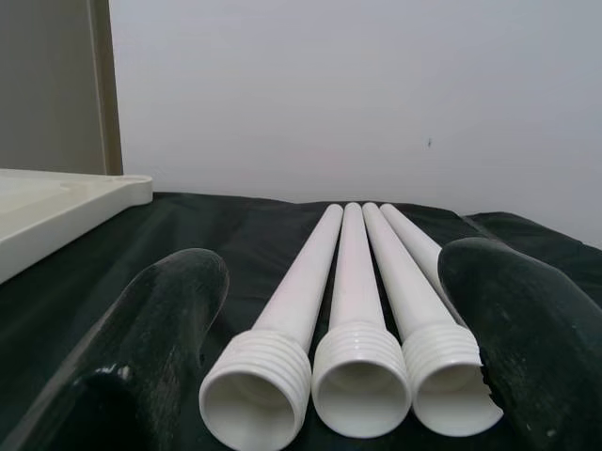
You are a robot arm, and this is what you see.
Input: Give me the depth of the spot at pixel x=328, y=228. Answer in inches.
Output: Roughly 17.2 in
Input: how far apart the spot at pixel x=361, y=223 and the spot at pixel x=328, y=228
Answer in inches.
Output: Roughly 2.2 in
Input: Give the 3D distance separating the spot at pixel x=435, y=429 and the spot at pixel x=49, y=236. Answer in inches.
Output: Roughly 14.8 in
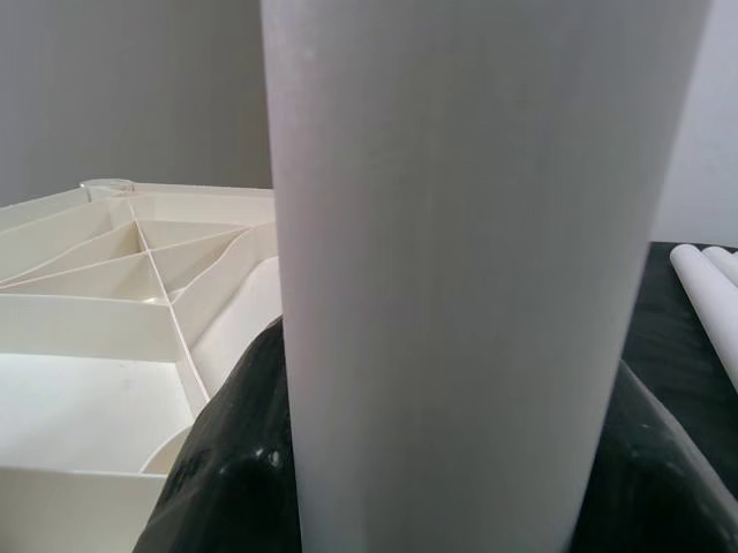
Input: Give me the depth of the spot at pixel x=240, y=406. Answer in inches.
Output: Roughly 2.4 in
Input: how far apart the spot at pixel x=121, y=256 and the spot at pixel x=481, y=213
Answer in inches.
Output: Roughly 13.2 in
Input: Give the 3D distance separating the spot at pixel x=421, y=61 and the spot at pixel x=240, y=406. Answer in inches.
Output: Roughly 1.8 in
